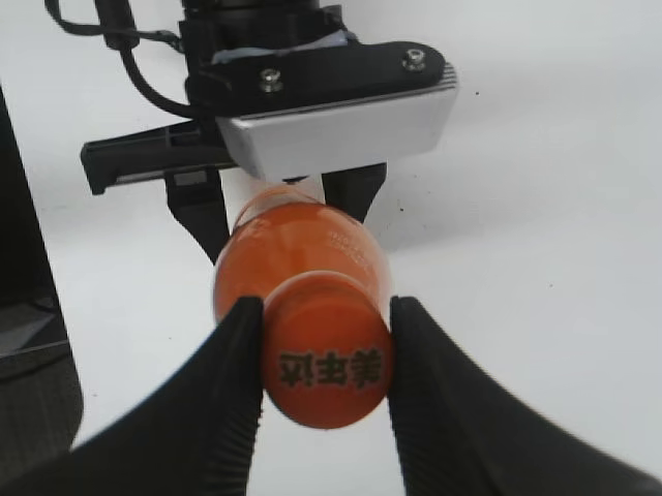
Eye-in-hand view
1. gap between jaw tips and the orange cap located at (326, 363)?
About 1.0 cm.
